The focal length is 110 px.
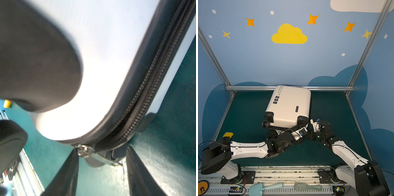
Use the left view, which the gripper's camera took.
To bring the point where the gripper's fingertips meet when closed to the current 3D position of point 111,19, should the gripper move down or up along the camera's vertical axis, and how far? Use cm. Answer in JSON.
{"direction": "up", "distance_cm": 7.9}

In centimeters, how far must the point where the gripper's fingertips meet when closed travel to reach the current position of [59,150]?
20.4

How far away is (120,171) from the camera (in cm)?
17.2

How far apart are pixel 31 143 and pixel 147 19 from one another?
0.416 metres

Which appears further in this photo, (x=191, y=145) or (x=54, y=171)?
(x=54, y=171)

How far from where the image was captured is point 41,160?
1.001 ft

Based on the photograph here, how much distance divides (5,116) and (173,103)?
69.6 centimetres

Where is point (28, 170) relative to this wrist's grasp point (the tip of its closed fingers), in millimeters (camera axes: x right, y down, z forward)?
(-199, 149, 232)

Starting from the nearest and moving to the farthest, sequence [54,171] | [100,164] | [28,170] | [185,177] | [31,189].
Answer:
[185,177] < [100,164] < [54,171] < [31,189] < [28,170]

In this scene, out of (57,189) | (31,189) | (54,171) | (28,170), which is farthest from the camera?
(28,170)

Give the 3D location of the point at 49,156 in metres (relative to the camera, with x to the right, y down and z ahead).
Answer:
(-0.121, 0.137, 0.285)

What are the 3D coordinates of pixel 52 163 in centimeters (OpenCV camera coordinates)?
(-10.9, 14.6, 27.4)

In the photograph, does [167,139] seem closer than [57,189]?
No

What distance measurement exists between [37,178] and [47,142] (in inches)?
3.34

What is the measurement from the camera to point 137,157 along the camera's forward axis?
81mm

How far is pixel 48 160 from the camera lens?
0.287 m

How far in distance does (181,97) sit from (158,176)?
0.323 feet

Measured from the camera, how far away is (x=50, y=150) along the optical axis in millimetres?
290

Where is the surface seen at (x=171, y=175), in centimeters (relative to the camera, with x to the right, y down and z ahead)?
(8.8, 8.7, 13.6)

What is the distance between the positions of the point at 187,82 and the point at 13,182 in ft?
1.696

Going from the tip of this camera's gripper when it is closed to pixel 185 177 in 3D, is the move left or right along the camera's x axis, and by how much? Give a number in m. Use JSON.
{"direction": "right", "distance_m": 0.098}

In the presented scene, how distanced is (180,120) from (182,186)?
0.222ft

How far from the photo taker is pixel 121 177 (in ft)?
0.561

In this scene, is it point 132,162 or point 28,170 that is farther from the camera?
point 28,170

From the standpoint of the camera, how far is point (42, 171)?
0.293 meters

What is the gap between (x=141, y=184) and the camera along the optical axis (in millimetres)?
63

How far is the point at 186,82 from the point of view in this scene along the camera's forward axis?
140mm
